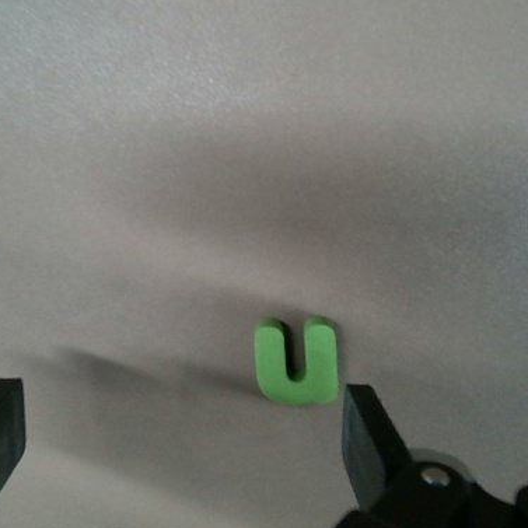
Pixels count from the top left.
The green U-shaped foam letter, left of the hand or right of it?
Right

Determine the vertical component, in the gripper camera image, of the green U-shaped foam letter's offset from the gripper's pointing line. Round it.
Up by 1 centimeter

